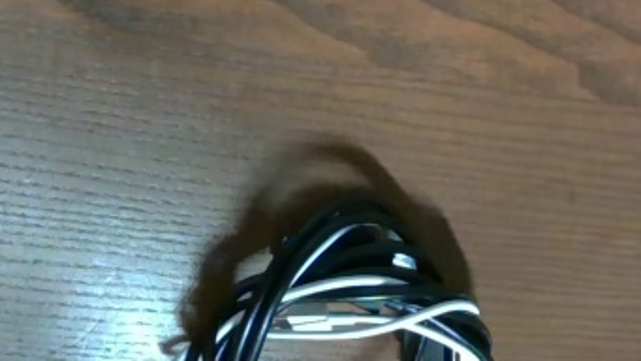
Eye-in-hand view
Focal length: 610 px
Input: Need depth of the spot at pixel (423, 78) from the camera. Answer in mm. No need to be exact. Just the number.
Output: 211
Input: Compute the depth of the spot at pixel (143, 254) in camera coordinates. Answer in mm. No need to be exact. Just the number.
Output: 197
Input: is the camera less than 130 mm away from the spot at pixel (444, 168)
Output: no
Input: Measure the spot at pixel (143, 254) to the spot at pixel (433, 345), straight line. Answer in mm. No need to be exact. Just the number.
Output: 107
